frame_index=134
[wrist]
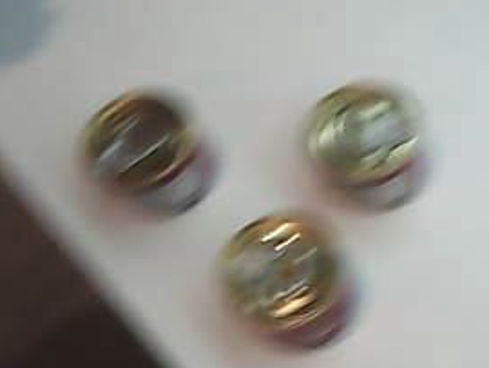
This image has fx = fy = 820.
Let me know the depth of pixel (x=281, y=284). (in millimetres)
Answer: 352
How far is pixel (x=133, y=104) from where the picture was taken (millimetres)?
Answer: 423
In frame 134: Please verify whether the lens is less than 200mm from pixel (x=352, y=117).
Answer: no
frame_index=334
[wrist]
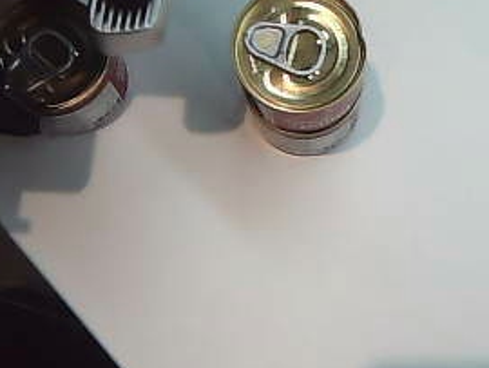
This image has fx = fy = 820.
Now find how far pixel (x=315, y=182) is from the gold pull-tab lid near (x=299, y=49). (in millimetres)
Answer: 106
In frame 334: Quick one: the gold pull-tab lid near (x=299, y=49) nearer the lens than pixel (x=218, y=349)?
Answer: yes
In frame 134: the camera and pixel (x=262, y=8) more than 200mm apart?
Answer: yes
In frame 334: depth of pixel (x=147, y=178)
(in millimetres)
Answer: 397
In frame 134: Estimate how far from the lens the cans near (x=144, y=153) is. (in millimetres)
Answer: 406
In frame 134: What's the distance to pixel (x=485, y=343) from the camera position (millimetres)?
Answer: 352
